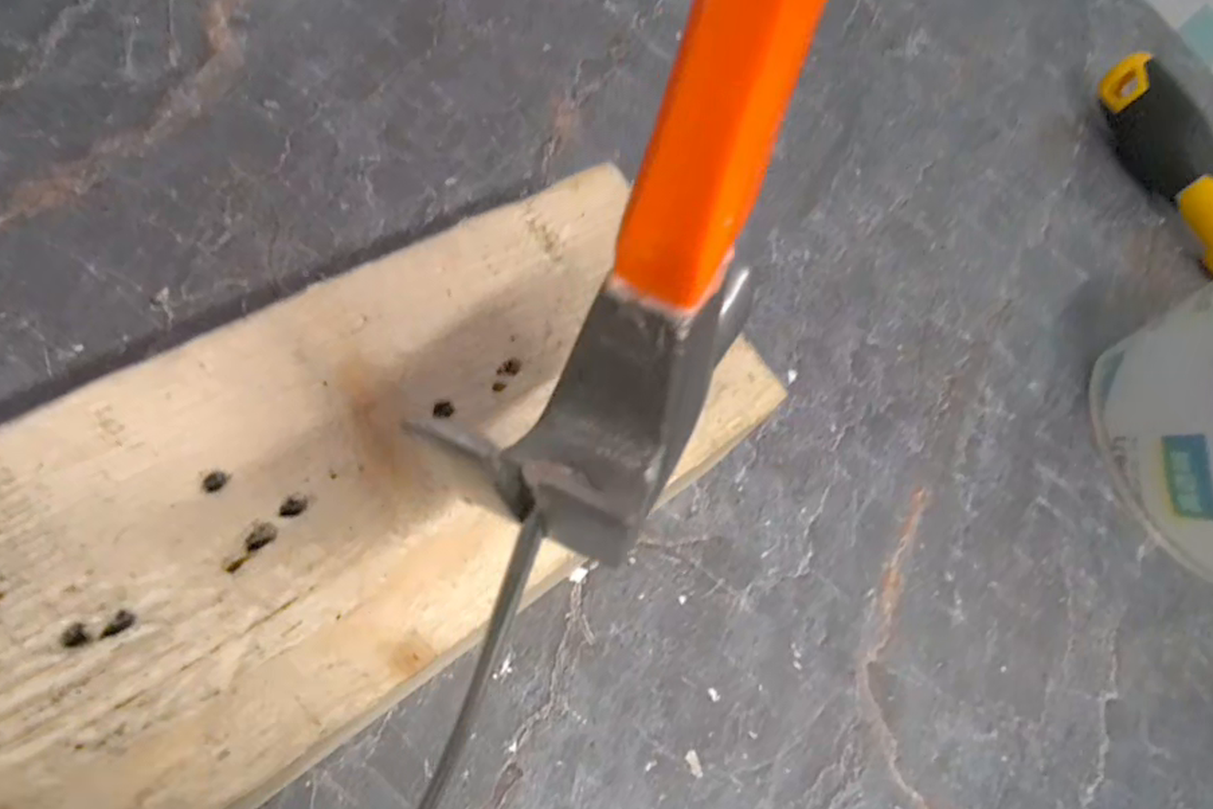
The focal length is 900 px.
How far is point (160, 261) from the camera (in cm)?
23.5
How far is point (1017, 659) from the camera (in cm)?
28.6
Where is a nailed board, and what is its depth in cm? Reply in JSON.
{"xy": [100, 750], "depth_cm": 15.1}
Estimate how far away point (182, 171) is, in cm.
24.8
